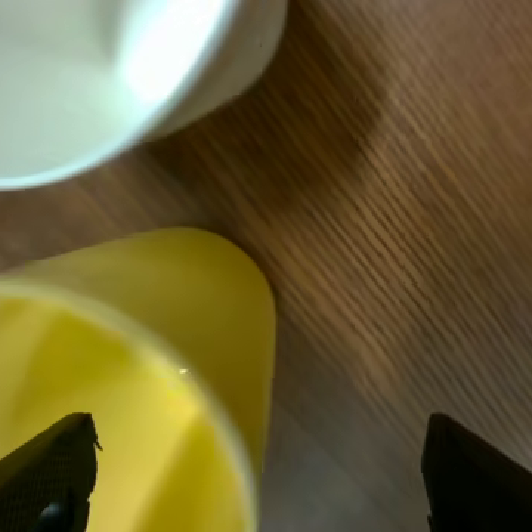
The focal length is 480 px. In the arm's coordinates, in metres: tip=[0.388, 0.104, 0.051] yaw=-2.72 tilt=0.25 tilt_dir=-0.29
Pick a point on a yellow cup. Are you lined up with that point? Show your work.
Yellow cup: at (84, 386)
Going straight down, the gripper lands at: (257, 437)
Offset right in the picture ≈ -0.060 m
Offset up in the picture ≈ -0.016 m, ignoring height (the point only appears above the landing spot because of the viewpoint)
Picture right, in the arm's axes = (cos(yaw), sin(yaw)) = (cos(-2.72), sin(-2.72)) = (-0.912, -0.409)
Picture up, in the arm's axes = (-sin(yaw), cos(yaw)) = (0.409, -0.912)
Move = offset right * picture right + offset up * picture up = -0.060 * (-0.912, -0.409) + (-0.016) * (0.409, -0.912) = (0.048, 0.039) m
Target = tip + move = (0.388, 0.104) + (0.048, 0.039) = (0.436, 0.143) m
Distance to move = sqrt(0.048^2 + 0.039^2) = 0.062 m
Lined up (within 0.02 m)? 0.062 >= 0.02, so no
